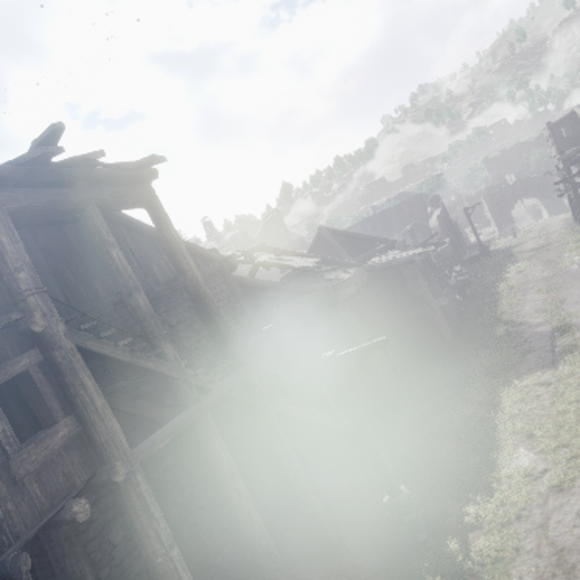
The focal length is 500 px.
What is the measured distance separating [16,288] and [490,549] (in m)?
10.3

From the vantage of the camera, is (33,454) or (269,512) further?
(269,512)

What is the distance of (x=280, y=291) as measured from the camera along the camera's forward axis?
21.0 meters

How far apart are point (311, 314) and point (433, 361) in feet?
22.7

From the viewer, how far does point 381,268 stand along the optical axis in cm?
2417

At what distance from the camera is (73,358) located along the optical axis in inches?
324

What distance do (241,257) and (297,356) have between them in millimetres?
5006

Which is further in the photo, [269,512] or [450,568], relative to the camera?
[269,512]

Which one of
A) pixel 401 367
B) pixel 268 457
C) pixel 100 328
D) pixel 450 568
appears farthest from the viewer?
pixel 401 367

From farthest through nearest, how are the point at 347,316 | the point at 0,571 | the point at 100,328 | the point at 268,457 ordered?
the point at 347,316 > the point at 268,457 > the point at 100,328 > the point at 0,571

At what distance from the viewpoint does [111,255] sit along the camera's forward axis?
10110 mm

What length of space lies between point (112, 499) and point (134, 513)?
102 inches

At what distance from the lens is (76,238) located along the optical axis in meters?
12.4

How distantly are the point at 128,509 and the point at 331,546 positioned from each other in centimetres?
642

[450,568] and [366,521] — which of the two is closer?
[450,568]

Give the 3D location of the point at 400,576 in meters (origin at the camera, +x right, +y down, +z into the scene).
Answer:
(2.32, 6.07, 10.72)

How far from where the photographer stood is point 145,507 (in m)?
8.23

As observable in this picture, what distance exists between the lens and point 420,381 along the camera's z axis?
21654mm

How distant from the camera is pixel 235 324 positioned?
17.0 metres

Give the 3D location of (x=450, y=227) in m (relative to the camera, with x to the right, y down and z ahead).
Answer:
(15.08, -5.87, 47.67)

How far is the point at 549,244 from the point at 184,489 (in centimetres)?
3259

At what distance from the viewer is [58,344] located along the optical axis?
812 cm

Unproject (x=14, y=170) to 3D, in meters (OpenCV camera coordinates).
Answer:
(-4.84, -2.09, 8.53)
